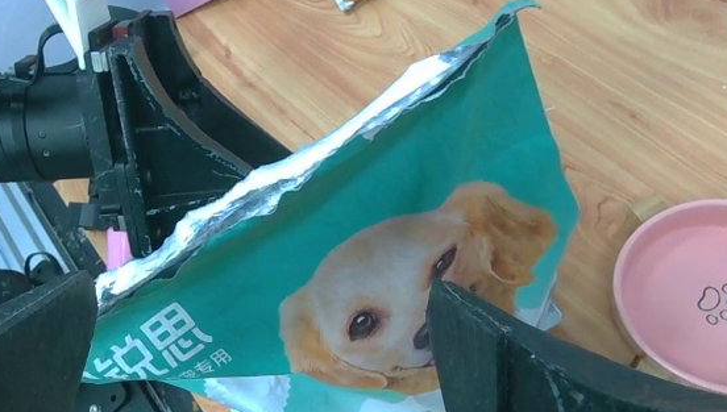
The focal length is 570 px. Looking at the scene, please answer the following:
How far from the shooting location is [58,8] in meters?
0.233

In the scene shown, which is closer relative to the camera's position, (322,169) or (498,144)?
(322,169)

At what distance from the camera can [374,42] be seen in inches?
23.12

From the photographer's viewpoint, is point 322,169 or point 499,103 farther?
point 499,103

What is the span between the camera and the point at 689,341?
16.22 inches

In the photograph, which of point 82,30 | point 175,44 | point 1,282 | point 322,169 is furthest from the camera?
point 1,282

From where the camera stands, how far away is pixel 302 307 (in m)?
0.191

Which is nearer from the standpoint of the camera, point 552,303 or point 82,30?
point 82,30

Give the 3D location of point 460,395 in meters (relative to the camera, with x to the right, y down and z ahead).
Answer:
(0.020, 0.041, 0.124)

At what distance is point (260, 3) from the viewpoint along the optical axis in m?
0.645

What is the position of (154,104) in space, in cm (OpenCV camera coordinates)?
(-9.1, -4.4, 23.7)

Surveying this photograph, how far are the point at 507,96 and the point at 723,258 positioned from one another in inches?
12.93

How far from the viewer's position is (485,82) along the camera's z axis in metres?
0.165

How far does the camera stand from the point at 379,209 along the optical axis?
17.5cm

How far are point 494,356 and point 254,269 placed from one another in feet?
0.289

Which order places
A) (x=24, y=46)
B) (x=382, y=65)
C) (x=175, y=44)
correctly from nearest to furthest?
(x=175, y=44) < (x=382, y=65) < (x=24, y=46)

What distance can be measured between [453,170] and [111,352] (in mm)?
125

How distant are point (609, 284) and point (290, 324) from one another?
33.9cm

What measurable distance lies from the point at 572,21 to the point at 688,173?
0.168 m

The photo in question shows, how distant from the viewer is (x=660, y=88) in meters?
0.503

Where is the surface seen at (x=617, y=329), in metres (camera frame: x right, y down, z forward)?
(0.186, 0.093, 0.448)

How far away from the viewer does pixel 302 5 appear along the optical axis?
2.057 feet

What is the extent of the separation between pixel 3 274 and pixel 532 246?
1.460 feet
